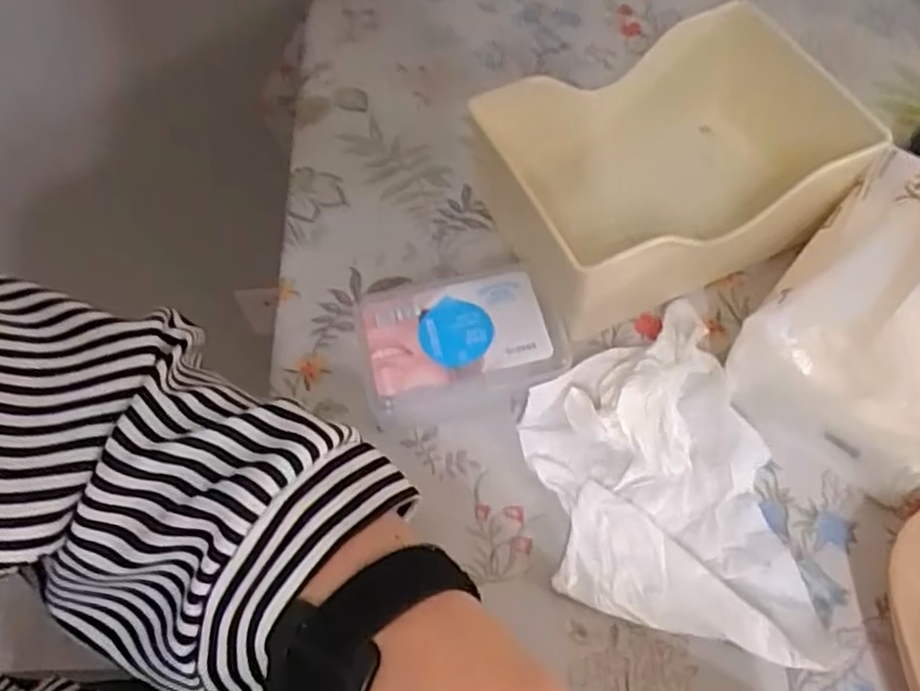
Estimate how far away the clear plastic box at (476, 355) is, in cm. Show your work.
Edges: (364, 365), (560, 327)
Actual span: about 9.2 cm
Span in the image = sqrt((560 - 364)^2 + (365 - 327)^2) = 200 px
Focal length: about 740 px
Distance from the camera = focal length * actual span / span in the image = 740 * 9.2 / 200 = 34.0 cm
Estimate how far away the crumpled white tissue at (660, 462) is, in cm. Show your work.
Edges: (678, 300), (810, 670)
Actual span: about 16.5 cm
Span in the image = sqrt((810 - 678)^2 + (670 - 300)^2) = 393 px
Distance from the camera = focal length * actual span / span in the image = 740 * 16.5 / 393 = 31.1 cm
